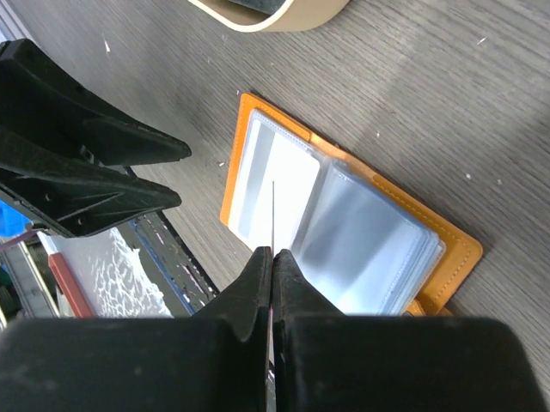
sensor-to-pixel (398, 305) distance:
17.5 centimetres
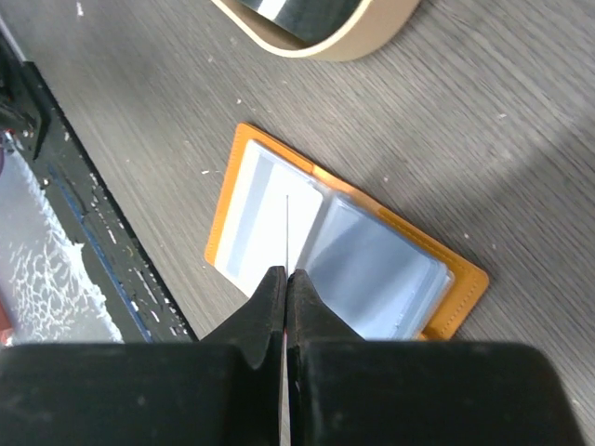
sensor-to-pixel (215, 160) distance:
26.5 centimetres
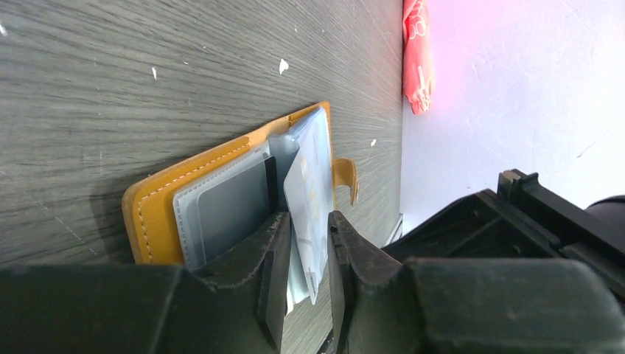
sensor-to-pixel (206, 275) distance:
7.5 centimetres
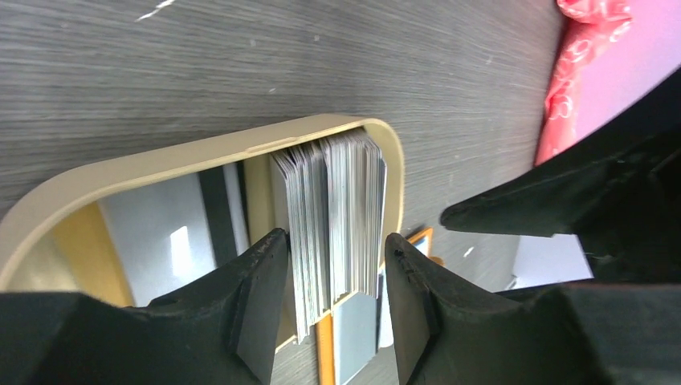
sensor-to-pixel (47, 95) distance:
11.6 centimetres
